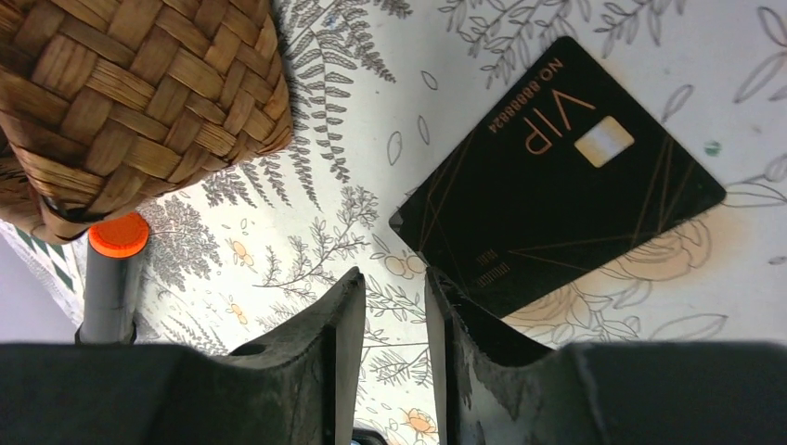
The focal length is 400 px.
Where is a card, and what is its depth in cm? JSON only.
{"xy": [569, 180], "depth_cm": 10.7}
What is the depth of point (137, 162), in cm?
10.2
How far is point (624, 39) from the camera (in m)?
0.087
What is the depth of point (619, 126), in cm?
9.5
